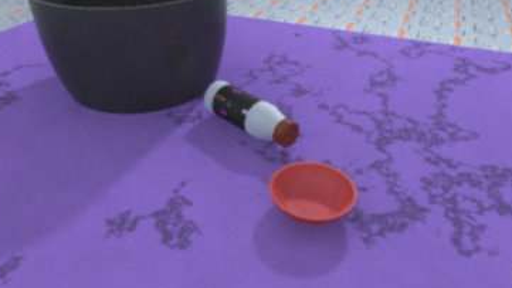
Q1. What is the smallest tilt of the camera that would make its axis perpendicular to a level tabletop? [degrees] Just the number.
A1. 55

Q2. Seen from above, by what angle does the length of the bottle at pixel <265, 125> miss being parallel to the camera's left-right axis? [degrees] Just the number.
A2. 46

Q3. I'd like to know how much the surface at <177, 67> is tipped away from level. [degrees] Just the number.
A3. 81

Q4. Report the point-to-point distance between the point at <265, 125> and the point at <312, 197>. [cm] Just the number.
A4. 10.1

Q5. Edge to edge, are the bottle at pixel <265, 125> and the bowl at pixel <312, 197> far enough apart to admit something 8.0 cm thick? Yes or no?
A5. No.

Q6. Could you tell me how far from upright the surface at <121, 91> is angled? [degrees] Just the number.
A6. 13

